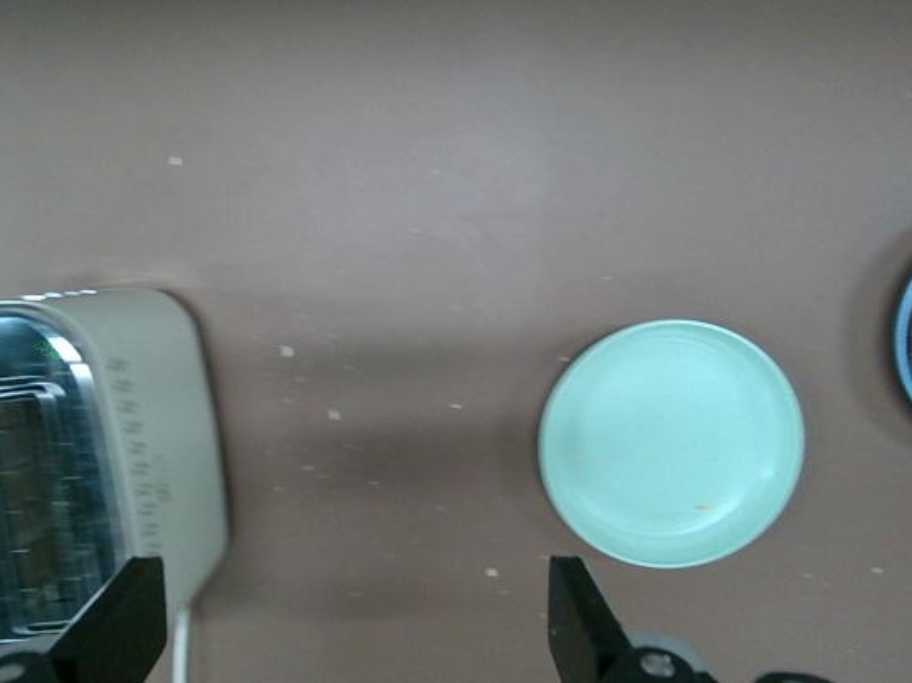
How far must the end effector move forward until its tips are level with the toaster located at [158, 418], in centimetres? Leave out the unit. 27.1
Would a 80 centimetres advance of the TCP along its approach vector fall short of the pale green plate located at [672, 440]? (Y/N) N.
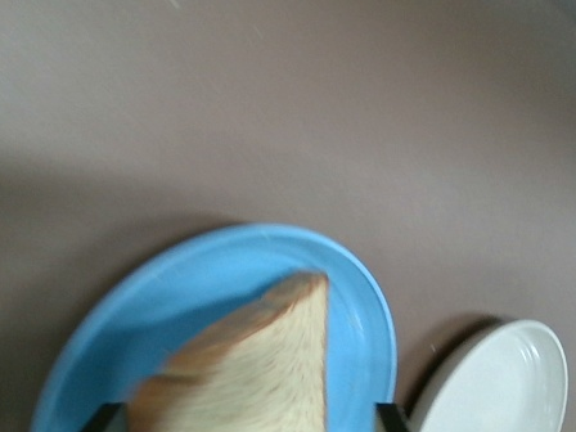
How far must the end effector move forward until its tips are level with the white plate located at [495, 406], in centimetres? Leave out the unit. 24.5
Would a 5.4 centimetres advance of the TCP along its approach vector fall short of the blue plate located at [355, 304]? (Y/N) Y.
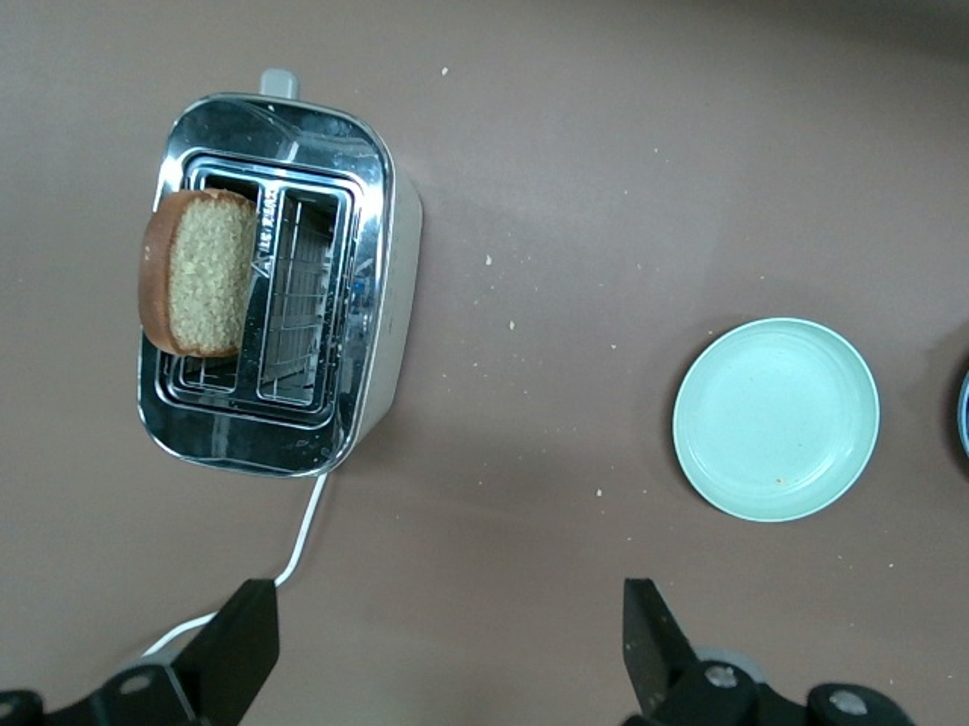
How far must the end effector move forward until its tips are level with the toaster located at [280, 286], in centimetres? Leave out the unit. 24.0
